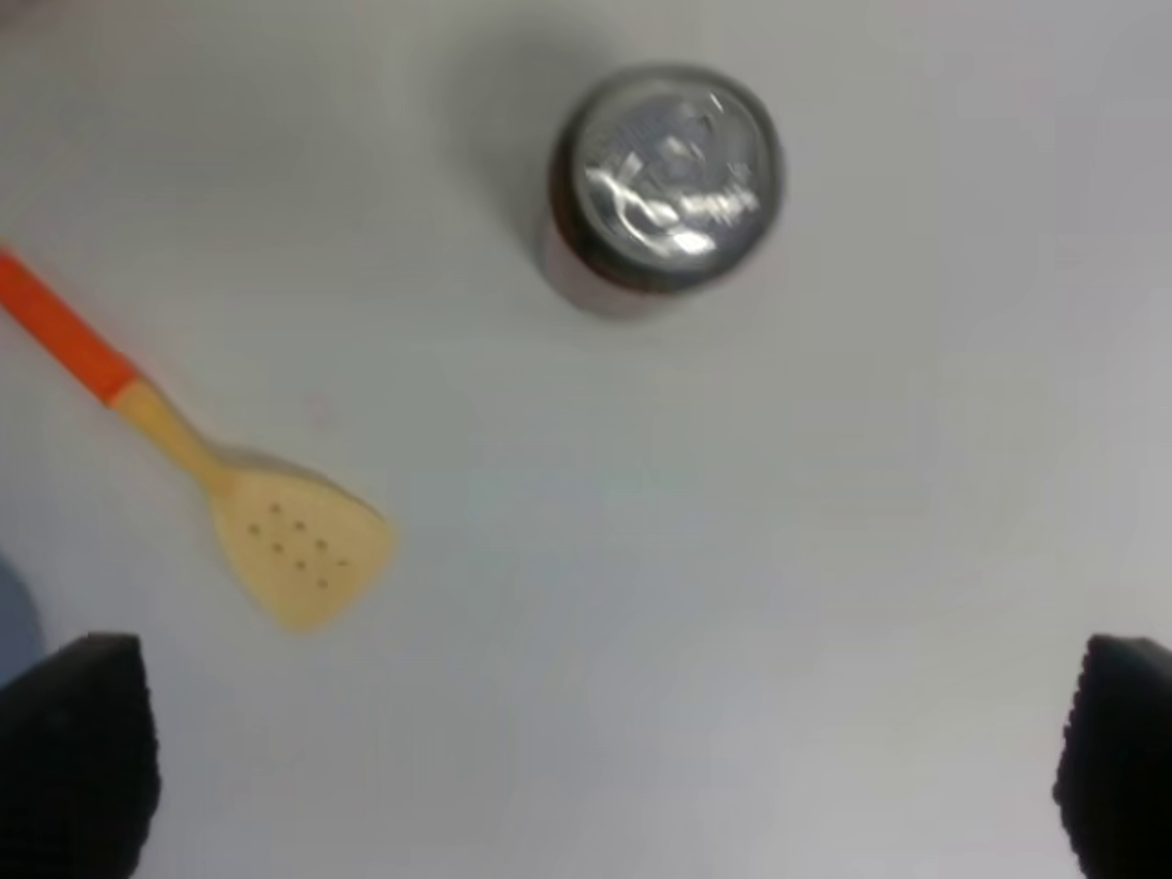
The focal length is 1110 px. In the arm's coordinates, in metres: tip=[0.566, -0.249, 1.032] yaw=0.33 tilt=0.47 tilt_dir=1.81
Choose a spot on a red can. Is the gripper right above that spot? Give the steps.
Red can: pixel (663, 184)
Spot straight below the gripper: (531, 581)
Offset right in the image ≈ 0.028 m
Offset up in the image ≈ 0.108 m
Image right, in the arm's axes = (cos(yaw), sin(yaw)) = (cos(0.33), sin(0.33)) = (0.946, 0.324)
Image up, in the arm's axes = (-sin(yaw), cos(yaw)) = (-0.324, 0.946)
Move = offset right × image right + offset up × image up = 0.028 × (0.946, 0.324) + 0.108 × (-0.324, 0.946) = (-0.009, 0.111) m
New position = tip + move = (0.566, -0.249) + (-0.009, 0.111) = (0.557, -0.138) m
Length of the move = √((-0.009)² + 0.111²) = 0.111 m
Lined up (within 0.02 m)? 0.111 ≥ 0.02, so no
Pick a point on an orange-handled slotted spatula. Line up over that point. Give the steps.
Orange-handled slotted spatula: pixel (222, 478)
Spot straight below the gripper: (531, 581)
Offset right in the image ≈ -0.105 m
Offset up in the image ≈ 0.035 m
Image right, in the arm's axes = (cos(yaw), sin(yaw)) = (cos(0.33), sin(0.33)) = (0.946, 0.324)
Image up, in the arm's axes = (-sin(yaw), cos(yaw)) = (-0.324, 0.946)
Move = offset right × image right + offset up × image up = -0.105 × (0.946, 0.324) + 0.035 × (-0.324, 0.946) = (-0.111, -0.001) m
New position = tip + move = (0.566, -0.249) + (-0.111, -0.001) = (0.455, -0.250) m
Length of the move = √((-0.111)² + (-0.001)²) = 0.111 m
Lined up already (within 0.02 m)? 0.111 ≥ 0.02, so no
